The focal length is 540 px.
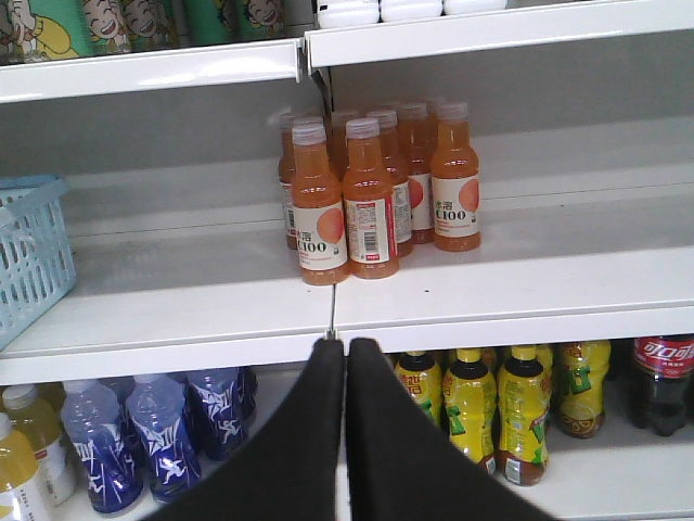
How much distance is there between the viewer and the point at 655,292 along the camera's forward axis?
0.58m

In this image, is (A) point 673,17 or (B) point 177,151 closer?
(A) point 673,17

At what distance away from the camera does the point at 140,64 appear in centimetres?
47.3

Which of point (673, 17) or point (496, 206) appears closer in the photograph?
point (673, 17)

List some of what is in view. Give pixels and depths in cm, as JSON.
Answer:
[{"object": "yellow-green bottles", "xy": [526, 417], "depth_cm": 68.5}, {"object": "orange bottles", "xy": [369, 195], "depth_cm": 64.6}, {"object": "coke", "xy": [664, 380], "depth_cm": 75.1}]

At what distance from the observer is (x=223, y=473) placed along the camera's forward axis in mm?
68

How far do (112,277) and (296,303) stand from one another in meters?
0.31

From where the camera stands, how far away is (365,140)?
0.64m

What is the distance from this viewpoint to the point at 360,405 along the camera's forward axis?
0.293 feet

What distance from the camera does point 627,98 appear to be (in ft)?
2.70

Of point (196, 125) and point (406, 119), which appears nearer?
point (406, 119)

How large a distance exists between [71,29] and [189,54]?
0.14m

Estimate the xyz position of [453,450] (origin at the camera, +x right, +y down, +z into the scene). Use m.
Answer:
(0.015, 0.029, 0.076)

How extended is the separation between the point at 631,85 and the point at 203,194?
0.69m

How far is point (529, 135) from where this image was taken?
0.85 metres

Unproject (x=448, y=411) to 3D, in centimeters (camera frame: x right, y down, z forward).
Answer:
(13.4, 22.2, 71.3)

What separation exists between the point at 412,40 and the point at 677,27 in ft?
0.73

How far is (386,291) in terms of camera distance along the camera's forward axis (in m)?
0.65
